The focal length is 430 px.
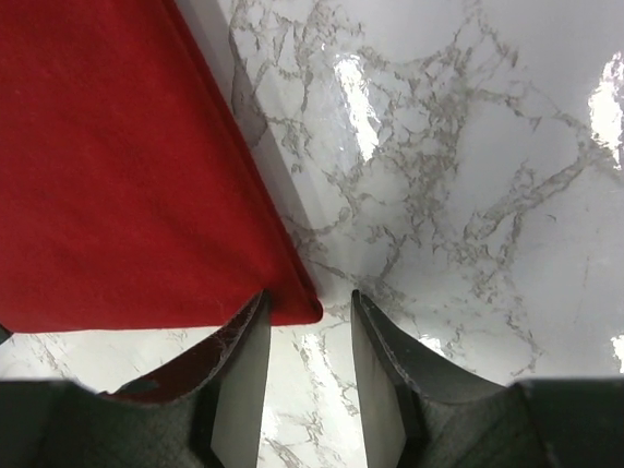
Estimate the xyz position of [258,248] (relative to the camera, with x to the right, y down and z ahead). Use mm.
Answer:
(-19, 5, 150)

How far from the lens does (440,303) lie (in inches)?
5.39

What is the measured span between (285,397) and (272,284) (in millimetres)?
70

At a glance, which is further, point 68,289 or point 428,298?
point 68,289

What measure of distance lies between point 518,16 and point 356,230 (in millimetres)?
72

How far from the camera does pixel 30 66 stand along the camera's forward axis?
0.506ft

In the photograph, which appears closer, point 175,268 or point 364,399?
point 364,399

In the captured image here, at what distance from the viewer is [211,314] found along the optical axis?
7.11 inches

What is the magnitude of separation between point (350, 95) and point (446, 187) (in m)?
0.037

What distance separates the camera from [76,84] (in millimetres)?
149

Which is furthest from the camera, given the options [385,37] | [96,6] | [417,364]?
[96,6]

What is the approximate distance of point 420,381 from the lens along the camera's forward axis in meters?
0.074

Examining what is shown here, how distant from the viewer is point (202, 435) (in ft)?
0.197

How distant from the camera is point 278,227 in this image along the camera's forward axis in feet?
0.480

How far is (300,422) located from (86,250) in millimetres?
128

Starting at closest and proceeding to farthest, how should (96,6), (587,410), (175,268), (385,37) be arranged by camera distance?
(587,410) < (385,37) < (96,6) < (175,268)

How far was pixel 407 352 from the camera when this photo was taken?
91mm

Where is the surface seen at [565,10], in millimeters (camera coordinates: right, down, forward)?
(54, -48, 90)

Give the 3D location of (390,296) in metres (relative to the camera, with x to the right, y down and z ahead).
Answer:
(0.026, 0.021, 0.144)

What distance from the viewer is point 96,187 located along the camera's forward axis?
0.565 ft

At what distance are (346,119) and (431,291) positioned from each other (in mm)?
60

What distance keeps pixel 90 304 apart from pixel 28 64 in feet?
0.379

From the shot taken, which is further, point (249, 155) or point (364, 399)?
point (249, 155)
